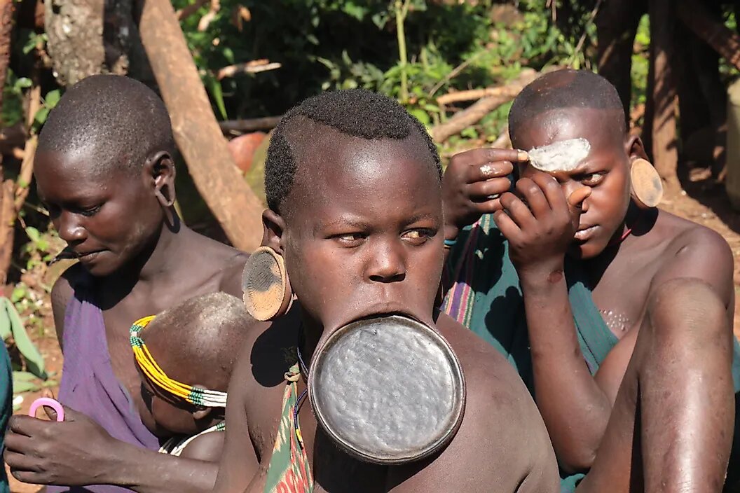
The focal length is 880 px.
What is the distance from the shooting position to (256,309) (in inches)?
72.8

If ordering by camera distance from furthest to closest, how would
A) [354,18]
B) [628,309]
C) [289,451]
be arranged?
[354,18] > [628,309] > [289,451]

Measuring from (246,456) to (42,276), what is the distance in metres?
4.15

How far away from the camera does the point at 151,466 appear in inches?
99.3

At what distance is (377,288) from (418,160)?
0.25 meters

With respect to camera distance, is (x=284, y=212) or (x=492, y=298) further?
(x=492, y=298)

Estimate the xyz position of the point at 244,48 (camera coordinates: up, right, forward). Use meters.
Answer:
(1.86, -1.18, 8.33)

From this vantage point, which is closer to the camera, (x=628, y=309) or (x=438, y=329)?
(x=438, y=329)

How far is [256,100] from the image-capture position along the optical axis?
26.6ft

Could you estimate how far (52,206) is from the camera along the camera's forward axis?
2.76m

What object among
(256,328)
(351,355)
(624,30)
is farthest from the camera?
(624,30)

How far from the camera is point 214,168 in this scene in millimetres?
4648

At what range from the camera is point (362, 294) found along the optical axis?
1569 millimetres

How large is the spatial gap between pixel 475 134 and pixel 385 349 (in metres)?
6.14

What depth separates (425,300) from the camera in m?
1.59

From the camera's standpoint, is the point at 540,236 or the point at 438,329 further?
the point at 540,236

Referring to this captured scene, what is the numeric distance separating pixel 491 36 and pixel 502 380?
28.6 ft

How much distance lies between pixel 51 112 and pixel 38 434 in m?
1.03

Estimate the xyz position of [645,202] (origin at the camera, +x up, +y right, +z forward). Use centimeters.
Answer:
(13, 82, 263)

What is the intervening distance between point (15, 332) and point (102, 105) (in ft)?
4.84

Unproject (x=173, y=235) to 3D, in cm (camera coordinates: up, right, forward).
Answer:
(4, -65, 292)

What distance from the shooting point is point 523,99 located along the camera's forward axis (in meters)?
2.76

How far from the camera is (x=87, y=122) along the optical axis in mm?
2736
